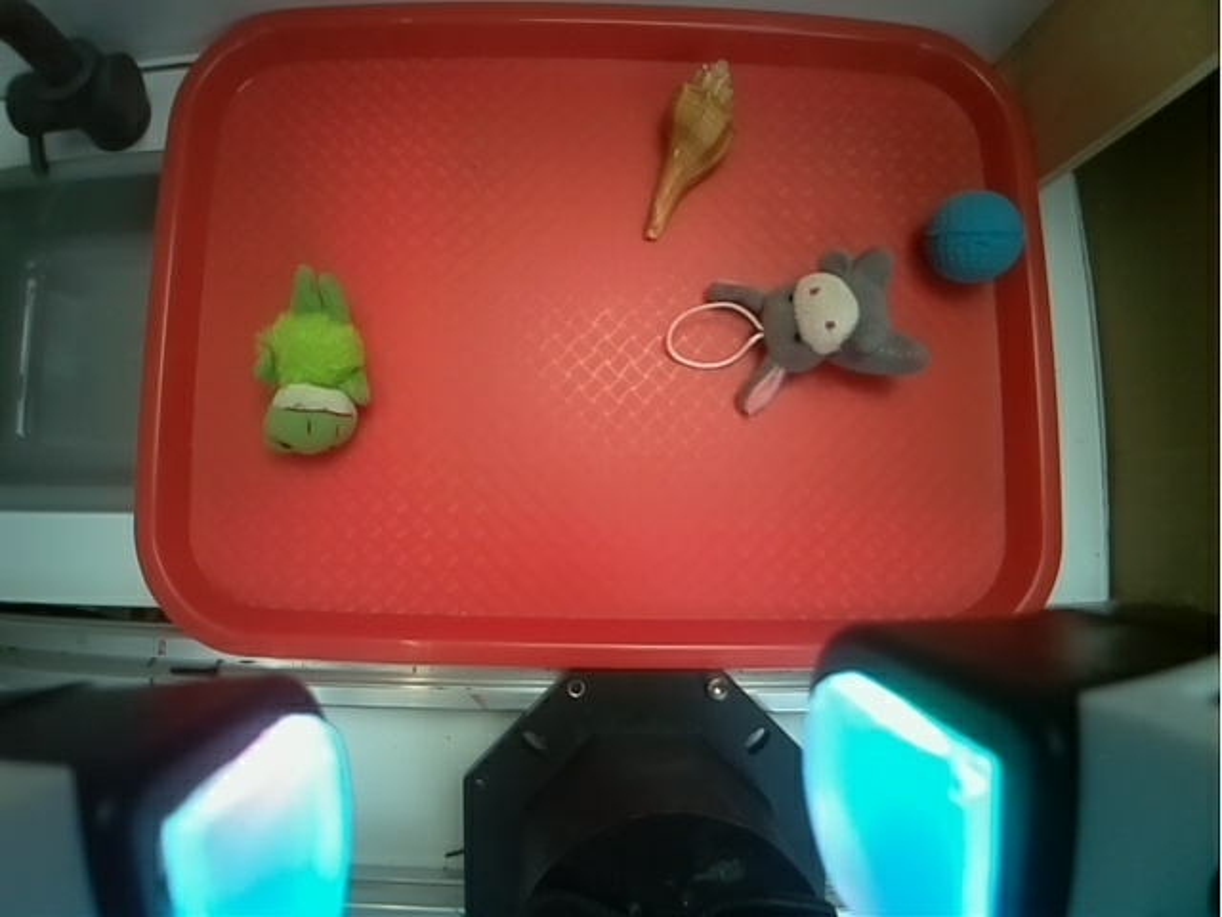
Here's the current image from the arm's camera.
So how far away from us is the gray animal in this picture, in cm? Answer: 26.5cm
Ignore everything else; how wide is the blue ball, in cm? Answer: 4.3cm
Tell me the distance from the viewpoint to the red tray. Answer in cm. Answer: 29.1cm
